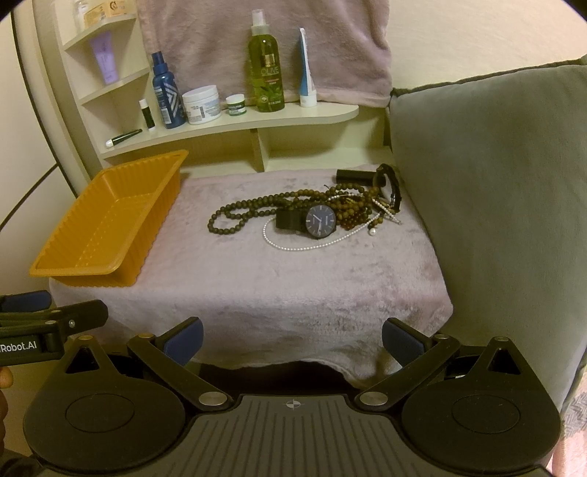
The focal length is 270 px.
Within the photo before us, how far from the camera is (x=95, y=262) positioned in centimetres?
35.9

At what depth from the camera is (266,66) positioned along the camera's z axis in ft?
1.170

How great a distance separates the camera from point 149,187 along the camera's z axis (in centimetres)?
45.7

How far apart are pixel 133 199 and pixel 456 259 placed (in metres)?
0.538

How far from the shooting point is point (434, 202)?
0.993ft

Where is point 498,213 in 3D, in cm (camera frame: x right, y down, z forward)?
(20.1, -3.9, 20.9)

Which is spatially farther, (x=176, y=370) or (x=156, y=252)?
(x=156, y=252)

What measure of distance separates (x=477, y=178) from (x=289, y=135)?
1.205 feet

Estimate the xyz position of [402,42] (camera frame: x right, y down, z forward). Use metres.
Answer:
(0.199, -0.378, 0.353)

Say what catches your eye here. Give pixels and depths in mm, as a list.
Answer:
- worktop [256, 278]: 308 mm
- stiff watch [321, 221]: 331 mm

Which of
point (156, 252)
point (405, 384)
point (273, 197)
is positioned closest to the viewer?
point (405, 384)

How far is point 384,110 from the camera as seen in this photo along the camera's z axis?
0.440 metres

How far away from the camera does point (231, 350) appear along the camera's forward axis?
1.103ft

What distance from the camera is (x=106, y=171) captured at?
434 millimetres

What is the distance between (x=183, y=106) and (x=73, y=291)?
0.375 metres

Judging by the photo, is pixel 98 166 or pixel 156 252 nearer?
pixel 156 252

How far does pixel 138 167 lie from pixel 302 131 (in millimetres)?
318

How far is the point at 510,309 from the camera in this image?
20.6cm
